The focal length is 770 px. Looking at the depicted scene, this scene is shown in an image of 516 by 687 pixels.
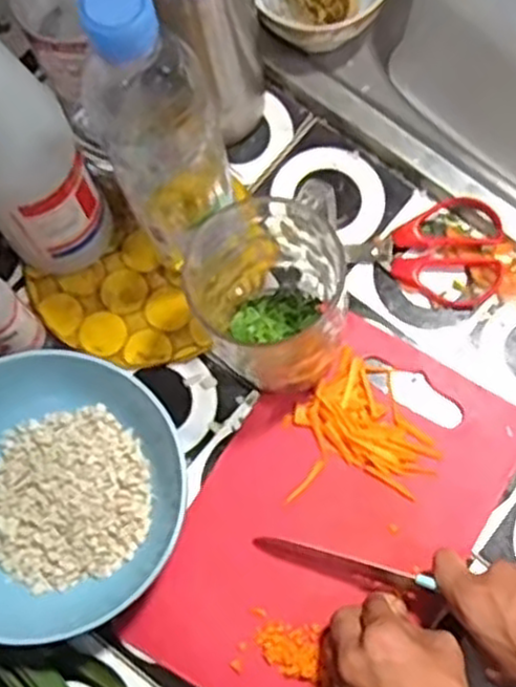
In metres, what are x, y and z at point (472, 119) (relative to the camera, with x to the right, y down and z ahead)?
(0.181, -0.188, 0.655)

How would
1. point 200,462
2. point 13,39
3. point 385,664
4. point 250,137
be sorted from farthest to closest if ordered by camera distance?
1. point 250,137
2. point 200,462
3. point 13,39
4. point 385,664

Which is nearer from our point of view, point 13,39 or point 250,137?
point 13,39

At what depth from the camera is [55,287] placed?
1.889ft

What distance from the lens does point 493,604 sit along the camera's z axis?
1.376 feet

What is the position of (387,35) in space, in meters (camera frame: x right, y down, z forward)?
(0.115, -0.268, 0.698)

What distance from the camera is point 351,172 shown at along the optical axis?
597 mm

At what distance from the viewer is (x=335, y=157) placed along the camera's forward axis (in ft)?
1.967

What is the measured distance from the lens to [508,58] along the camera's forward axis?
0.586 metres

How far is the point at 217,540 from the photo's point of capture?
0.518 m

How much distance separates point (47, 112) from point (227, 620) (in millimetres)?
329

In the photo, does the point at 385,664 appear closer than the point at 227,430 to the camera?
Yes

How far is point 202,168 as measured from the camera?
1.498 ft

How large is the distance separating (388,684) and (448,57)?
1.568 feet

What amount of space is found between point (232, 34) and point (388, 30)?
0.711 feet

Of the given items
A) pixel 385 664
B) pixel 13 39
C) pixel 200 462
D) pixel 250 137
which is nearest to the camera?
pixel 385 664

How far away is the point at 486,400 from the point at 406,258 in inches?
4.74

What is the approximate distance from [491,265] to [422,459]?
0.155m

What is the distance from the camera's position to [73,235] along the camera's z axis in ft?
1.753

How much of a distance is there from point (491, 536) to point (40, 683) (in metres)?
0.309

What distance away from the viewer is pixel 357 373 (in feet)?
1.773

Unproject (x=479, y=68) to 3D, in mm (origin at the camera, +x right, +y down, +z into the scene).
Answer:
(175, -214, 612)

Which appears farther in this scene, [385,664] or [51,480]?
[51,480]
